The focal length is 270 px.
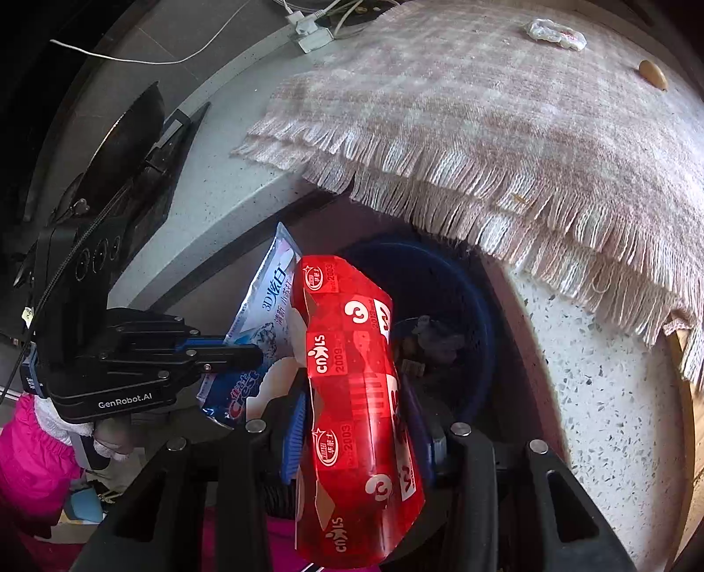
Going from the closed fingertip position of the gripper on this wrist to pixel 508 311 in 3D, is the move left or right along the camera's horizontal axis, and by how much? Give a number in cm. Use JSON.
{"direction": "right", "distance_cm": 6.9}

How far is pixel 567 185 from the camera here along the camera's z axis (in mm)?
87

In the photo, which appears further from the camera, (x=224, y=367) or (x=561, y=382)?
(x=224, y=367)

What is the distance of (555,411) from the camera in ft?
0.26

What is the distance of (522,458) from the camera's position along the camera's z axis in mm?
63

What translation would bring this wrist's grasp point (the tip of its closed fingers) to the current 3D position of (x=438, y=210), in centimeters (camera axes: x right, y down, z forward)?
(4.2, -8.5, 0.1)

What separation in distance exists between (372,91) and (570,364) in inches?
8.56

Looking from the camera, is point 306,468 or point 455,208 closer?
point 306,468

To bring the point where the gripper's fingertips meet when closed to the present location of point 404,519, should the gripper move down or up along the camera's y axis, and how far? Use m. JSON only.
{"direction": "down", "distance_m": 0.047}

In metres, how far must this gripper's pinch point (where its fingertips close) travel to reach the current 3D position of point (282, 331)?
0.08

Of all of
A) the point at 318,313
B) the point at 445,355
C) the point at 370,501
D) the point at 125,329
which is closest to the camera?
the point at 370,501

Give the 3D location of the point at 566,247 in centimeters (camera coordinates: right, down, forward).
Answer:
(9.2, -2.5, 8.9)

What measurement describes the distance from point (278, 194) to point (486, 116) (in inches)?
6.47

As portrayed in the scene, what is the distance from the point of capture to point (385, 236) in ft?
1.06

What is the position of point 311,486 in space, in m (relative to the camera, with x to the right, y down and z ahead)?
(-0.016, 0.068, 0.084)

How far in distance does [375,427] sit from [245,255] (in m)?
0.26

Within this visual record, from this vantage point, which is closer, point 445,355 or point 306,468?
point 306,468

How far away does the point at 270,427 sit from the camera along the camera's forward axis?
7.9 centimetres

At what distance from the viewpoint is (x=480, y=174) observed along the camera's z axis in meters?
0.11

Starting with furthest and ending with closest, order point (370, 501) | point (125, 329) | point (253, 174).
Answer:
point (253, 174)
point (125, 329)
point (370, 501)

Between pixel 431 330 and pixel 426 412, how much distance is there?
0.40 m

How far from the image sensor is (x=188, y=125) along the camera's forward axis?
391 mm

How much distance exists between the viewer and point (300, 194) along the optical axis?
20.8 centimetres

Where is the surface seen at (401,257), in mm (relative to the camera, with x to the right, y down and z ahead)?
(55, -57, 318)

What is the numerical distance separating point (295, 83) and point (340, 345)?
0.27m

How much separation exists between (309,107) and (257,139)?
0.07 meters

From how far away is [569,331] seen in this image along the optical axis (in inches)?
3.33
